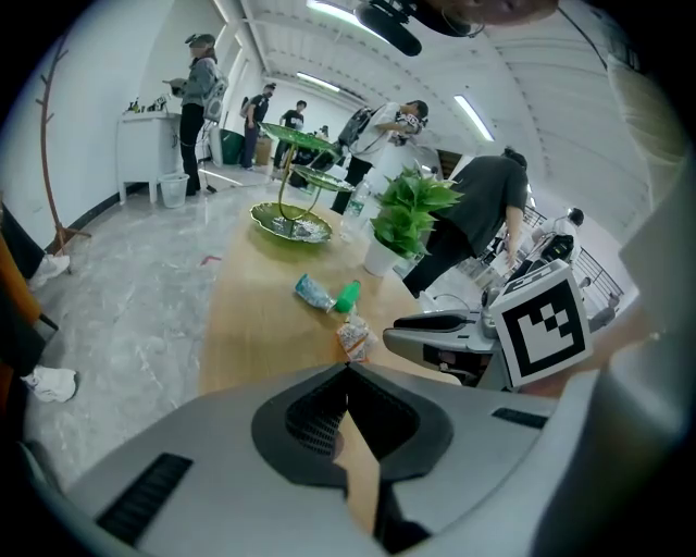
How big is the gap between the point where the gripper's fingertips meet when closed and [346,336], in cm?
12.6

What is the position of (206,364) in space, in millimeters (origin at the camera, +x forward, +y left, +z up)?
(156, 175, -106)

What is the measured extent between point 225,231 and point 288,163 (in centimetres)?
107.1

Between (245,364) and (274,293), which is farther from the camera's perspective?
(274,293)

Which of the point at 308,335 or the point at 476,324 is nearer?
the point at 476,324

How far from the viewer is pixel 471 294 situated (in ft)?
7.768

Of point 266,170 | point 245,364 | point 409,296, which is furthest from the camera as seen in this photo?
point 266,170

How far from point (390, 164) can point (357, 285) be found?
5622mm

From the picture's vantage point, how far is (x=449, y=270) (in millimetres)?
2769

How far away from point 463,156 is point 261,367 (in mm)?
5787

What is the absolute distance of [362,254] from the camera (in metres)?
0.560

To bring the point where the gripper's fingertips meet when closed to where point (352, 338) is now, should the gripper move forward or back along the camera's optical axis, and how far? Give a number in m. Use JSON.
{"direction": "forward", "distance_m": 0.129}

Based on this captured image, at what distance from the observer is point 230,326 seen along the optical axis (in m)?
0.207

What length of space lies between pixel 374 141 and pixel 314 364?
1.486m

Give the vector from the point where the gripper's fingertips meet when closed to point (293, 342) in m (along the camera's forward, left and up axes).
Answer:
(0.125, 0.088, -0.040)

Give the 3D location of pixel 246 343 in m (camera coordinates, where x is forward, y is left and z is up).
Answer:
(0.202, 0.139, -0.088)

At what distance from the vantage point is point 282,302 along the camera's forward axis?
28.0cm

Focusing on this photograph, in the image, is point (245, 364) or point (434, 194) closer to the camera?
point (245, 364)

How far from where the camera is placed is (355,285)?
0.359 metres

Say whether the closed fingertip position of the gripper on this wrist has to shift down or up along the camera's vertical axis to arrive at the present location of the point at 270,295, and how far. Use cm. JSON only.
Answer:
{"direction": "up", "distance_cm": 2.6}

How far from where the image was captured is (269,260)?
0.343 m

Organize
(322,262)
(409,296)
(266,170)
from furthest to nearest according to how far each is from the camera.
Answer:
(266,170), (409,296), (322,262)

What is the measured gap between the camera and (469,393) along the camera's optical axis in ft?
0.185

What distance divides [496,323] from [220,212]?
175.4 cm

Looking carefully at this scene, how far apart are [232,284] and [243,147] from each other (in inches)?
146.52

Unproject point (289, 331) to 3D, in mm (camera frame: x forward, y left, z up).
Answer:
(246, 88, -80)

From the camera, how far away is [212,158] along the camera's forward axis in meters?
2.135
